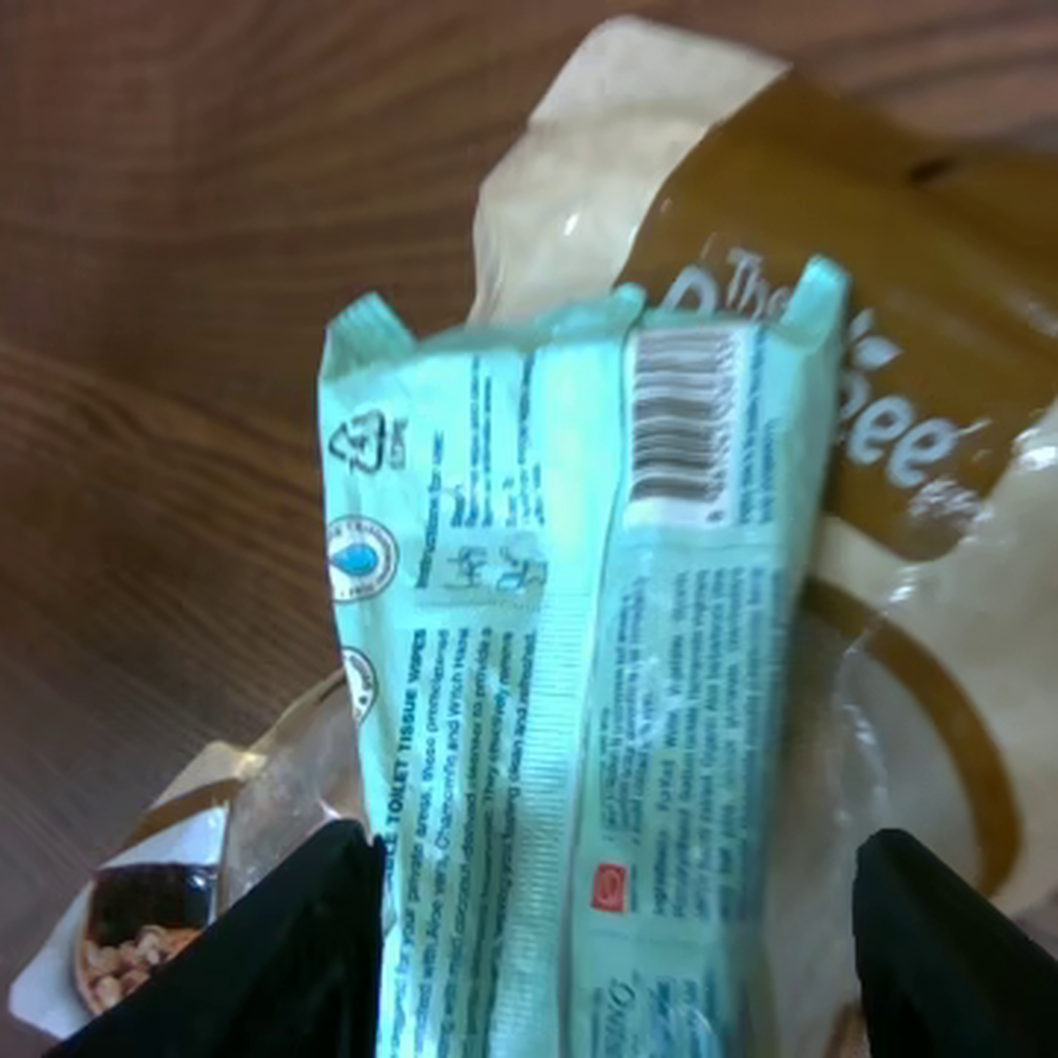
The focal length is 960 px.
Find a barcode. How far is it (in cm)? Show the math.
Position in the image: (689, 362)
Edge pixels: (633, 424), (736, 424)
Size in the image = 736 - 633 = 103 px
Physical size ≈ 1.4 cm
Depth = focal length · physical size / size in the image = 960 · 1.4 / 103 = 13.0 cm
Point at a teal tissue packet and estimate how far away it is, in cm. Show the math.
Position in the image: (577, 456)
Edge pixels: (345, 656), (783, 656)
Size in the image = 783 - 345 = 438 px
Physical size ≈ 5.8 cm
Depth = focal length · physical size / size in the image = 960 · 5.8 / 438 = 12.7 cm
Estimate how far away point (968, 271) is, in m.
0.13
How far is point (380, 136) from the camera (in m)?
0.23
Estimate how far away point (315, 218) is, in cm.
23.7
